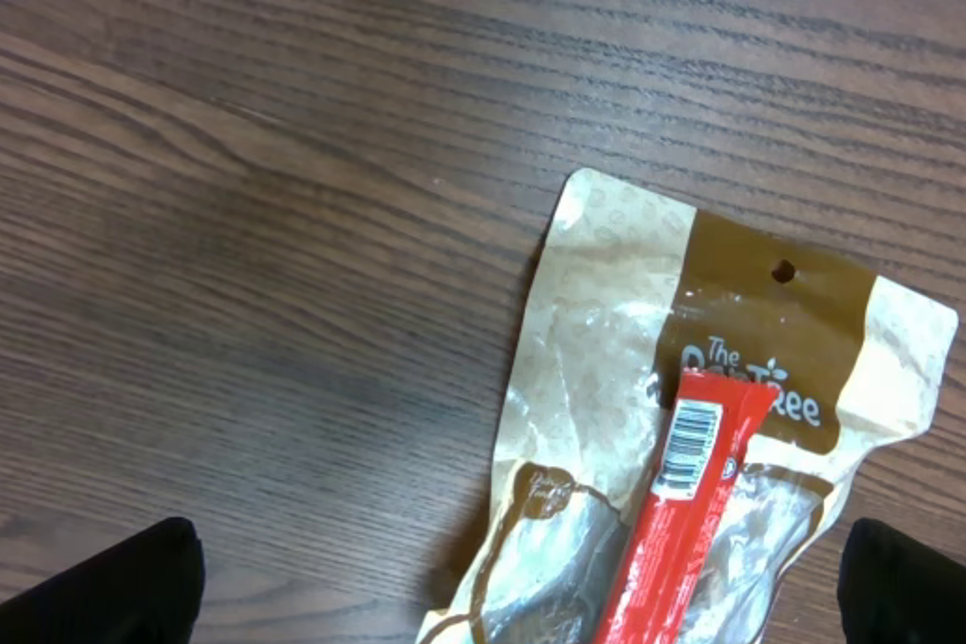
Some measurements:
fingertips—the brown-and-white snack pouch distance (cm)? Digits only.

12.6

